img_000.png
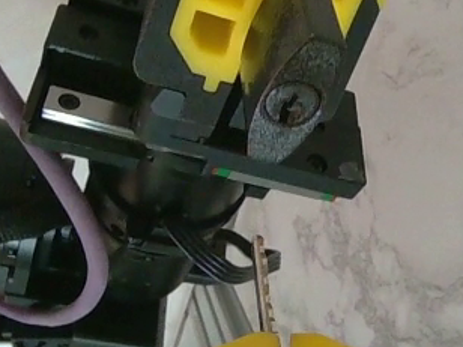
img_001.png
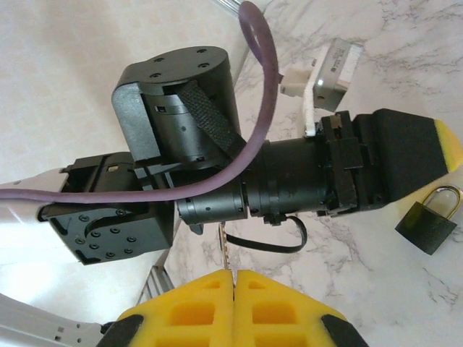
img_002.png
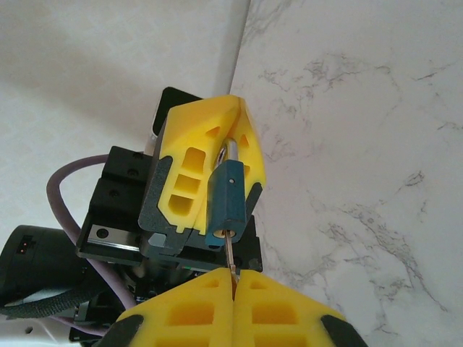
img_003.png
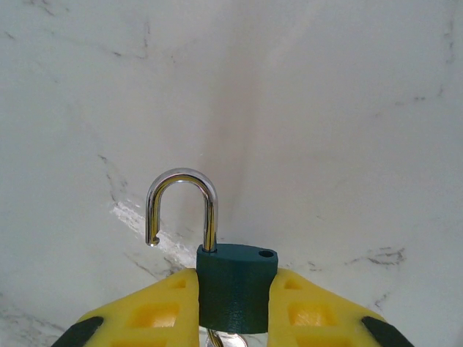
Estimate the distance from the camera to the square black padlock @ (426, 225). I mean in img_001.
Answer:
I'd say 205 millimetres.
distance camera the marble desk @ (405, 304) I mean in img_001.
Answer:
Somewhere near 209 millimetres.
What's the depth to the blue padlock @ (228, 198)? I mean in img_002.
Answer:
Approximately 96 millimetres.
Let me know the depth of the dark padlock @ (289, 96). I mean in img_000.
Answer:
The depth is 109 millimetres.
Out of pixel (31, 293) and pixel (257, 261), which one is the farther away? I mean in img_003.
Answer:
Probably pixel (31, 293).
